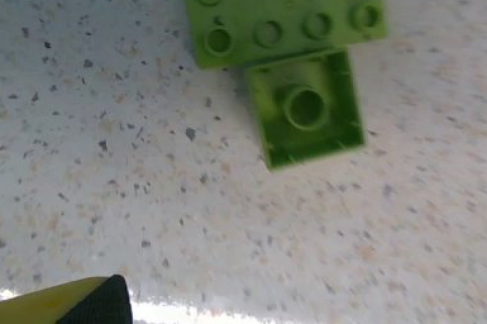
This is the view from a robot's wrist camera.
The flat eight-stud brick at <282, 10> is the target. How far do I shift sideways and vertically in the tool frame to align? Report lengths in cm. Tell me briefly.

You'd move 1.1 cm left and 3.4 cm up.

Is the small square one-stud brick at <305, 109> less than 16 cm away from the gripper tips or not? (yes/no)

Yes

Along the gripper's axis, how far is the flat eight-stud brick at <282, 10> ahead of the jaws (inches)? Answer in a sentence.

Along where the gripper points, the separation between its tips and the flat eight-stud brick at <282, 10> is 3.4 in.

